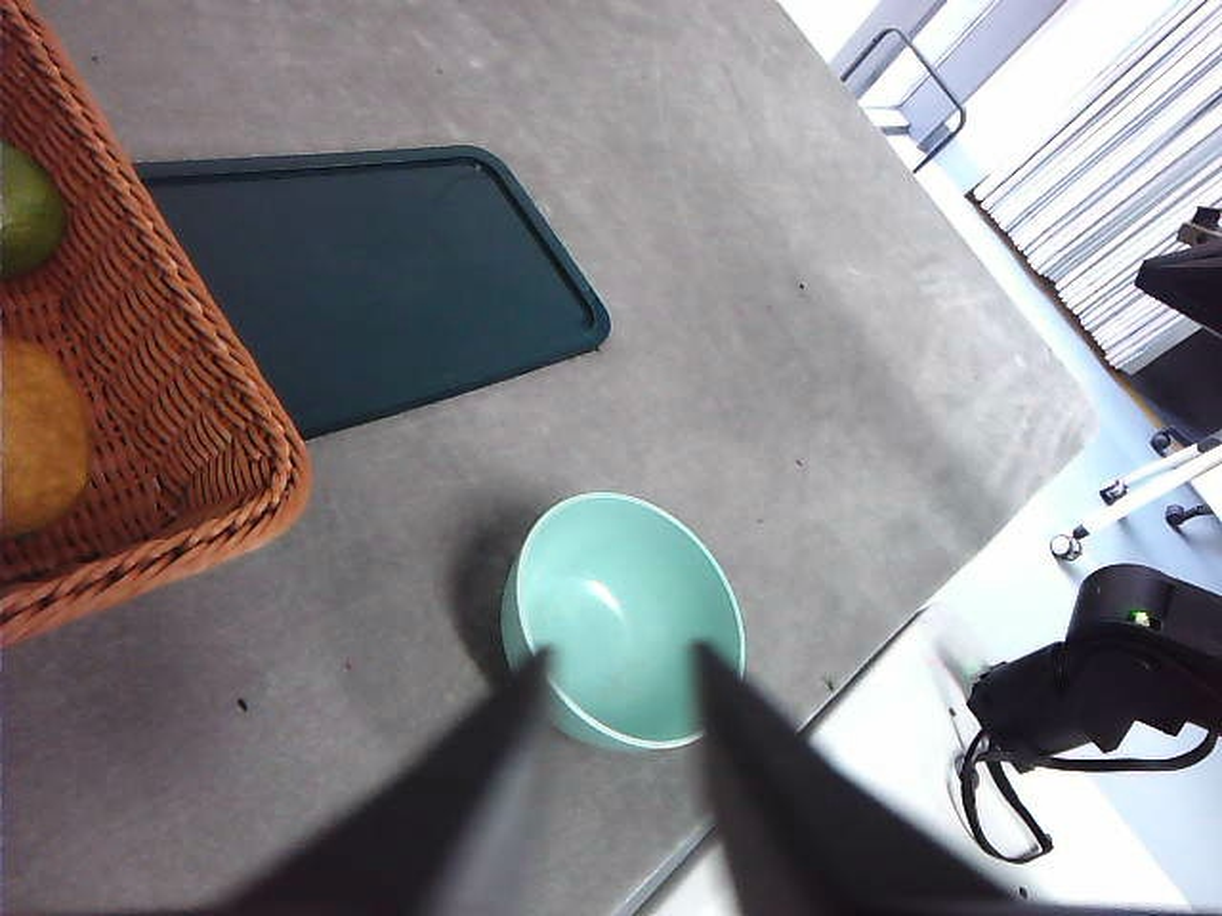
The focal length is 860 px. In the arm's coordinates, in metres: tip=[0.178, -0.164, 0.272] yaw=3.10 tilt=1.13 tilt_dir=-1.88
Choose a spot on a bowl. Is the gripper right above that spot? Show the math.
Bowl: pixel (627, 615)
Going straight down, the gripper lands: below the picture
Offset right in the picture ≈ 0.131 m
Offset up in the picture ≈ 0.168 m
Picture right, in the arm's axes = (cos(yaw), sin(yaw)) = (cos(3.10), sin(3.10)) = (-0.999, 0.042)
Picture up, in the arm's axes = (-sin(yaw), cos(yaw)) = (-0.042, -0.999)
Move = offset right × picture right + offset up × picture up = 0.131 × (-0.999, 0.042) + 0.168 × (-0.042, -0.999) = (-0.138, -0.162) m
Goal = tip + move = (0.178, -0.164) + (-0.138, -0.162) = (0.040, -0.326) m
Length of the move = √((-0.138)² + (-0.162)²) = 0.213 m
Lined up (within 0.02 m)? 0.213 ≥ 0.02, so no
